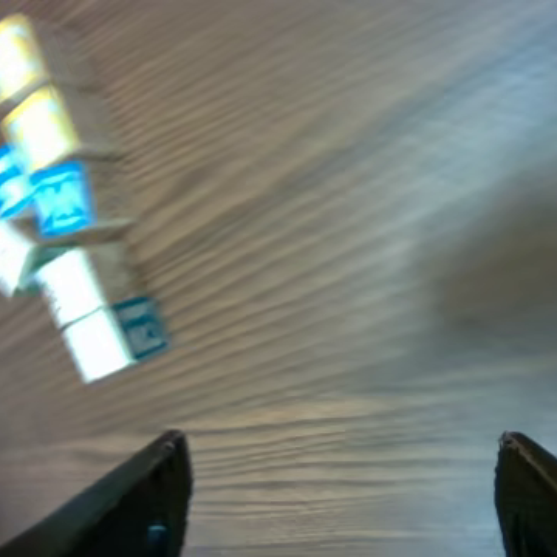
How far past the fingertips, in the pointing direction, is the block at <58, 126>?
I'd say 16.0 cm.

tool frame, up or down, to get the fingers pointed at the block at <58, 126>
Shift up.

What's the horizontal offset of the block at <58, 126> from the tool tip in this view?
Roughly 12.8 cm left.

